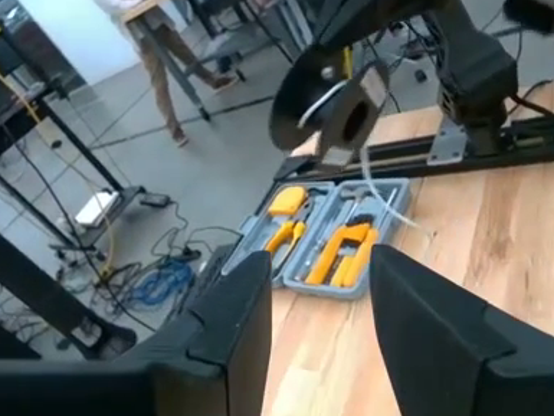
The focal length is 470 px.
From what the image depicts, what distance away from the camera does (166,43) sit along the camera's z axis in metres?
3.462

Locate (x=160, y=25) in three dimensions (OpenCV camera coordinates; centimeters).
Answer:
(-85.6, -134.3, 336.7)

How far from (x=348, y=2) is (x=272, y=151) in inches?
100.92

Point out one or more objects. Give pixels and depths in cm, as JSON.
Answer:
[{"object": "dark disc", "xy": [325, 111], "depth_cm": 23.6}]

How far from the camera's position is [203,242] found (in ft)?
7.922

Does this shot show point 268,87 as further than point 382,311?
Yes

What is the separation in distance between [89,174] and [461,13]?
350.0 centimetres

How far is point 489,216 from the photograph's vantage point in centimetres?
56.6

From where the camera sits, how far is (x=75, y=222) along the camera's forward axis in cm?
306.1

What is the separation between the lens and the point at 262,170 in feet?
8.782

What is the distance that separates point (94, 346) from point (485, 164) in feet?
6.393

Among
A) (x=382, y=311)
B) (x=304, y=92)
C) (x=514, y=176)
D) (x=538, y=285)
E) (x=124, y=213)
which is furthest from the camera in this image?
(x=124, y=213)

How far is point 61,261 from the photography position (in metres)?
3.123

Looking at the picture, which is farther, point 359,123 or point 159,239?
point 159,239

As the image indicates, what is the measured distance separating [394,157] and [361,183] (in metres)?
0.080

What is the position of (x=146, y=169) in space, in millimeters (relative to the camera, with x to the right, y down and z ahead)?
(-1043, -312, 3701)

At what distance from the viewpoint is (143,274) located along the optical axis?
251.1 centimetres

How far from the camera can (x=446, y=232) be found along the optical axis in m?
0.585
